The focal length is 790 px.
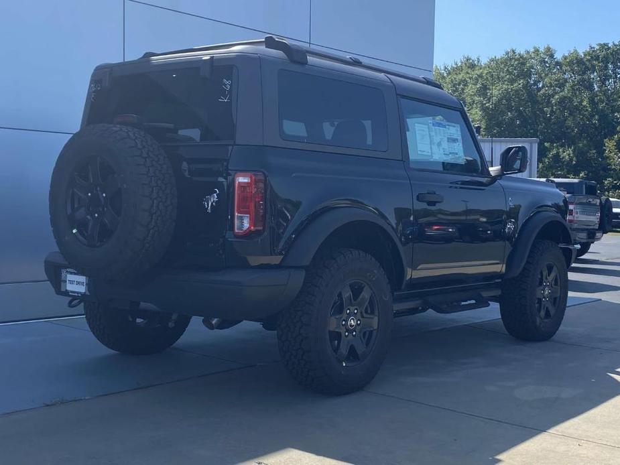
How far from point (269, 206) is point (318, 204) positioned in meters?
0.40

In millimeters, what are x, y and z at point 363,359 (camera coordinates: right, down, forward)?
(350, 828, 5148)

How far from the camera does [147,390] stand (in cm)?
525

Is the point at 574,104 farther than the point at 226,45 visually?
Yes

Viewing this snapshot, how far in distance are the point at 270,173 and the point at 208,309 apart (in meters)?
0.86

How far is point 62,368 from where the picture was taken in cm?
574

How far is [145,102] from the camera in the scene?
531 centimetres

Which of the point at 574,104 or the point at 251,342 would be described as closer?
the point at 251,342

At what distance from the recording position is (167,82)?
16.8 ft

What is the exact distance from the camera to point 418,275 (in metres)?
5.73

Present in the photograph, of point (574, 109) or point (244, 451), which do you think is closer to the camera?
point (244, 451)

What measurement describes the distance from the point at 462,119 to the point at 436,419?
9.42 ft

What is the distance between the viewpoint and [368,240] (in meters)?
5.47

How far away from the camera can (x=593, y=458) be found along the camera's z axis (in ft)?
13.3

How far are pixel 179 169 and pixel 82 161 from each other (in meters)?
0.58

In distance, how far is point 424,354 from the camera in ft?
21.7

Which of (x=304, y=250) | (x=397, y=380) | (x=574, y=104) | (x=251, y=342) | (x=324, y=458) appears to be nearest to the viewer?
(x=324, y=458)

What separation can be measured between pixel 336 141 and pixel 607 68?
2230 inches

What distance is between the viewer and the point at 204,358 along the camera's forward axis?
622 cm

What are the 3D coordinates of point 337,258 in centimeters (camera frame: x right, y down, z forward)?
(17, 16, 495)

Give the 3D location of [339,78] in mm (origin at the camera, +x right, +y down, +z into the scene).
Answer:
(202, -1053, 5406)

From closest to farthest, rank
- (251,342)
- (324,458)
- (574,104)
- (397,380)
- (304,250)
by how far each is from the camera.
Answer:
1. (324,458)
2. (304,250)
3. (397,380)
4. (251,342)
5. (574,104)

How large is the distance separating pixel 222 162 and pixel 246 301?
0.82 metres
